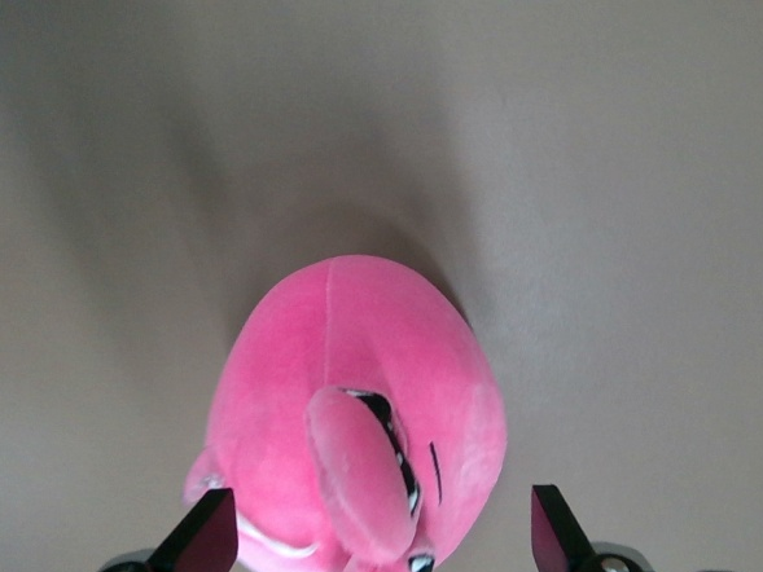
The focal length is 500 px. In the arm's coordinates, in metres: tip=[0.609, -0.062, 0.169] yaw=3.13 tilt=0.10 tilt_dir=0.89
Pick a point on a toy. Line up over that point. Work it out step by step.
Toy: pixel (355, 440)
Spot straight below the gripper: (384, 494)
Gap right in the image ≈ -0.009 m
Gap up in the image ≈ 0.017 m
Image right, in the arm's axes = (cos(yaw), sin(yaw)) = (cos(3.13), sin(3.13)) = (-1.000, 0.012)
Image up, in the arm's axes = (-sin(yaw), cos(yaw)) = (-0.012, -1.000)
Move = gap right · image right + gap up · image up = -0.009 · (-1.000, 0.012) + 0.017 · (-0.012, -1.000) = (0.009, -0.017) m
New position = tip + move = (0.609, -0.062) + (0.009, -0.017) = (0.618, -0.079) m
Length of the move = √(0.009² + (-0.017)²) = 0.019 m
Lined up already (within 0.02 m)? 0.019 < 0.02, so yes
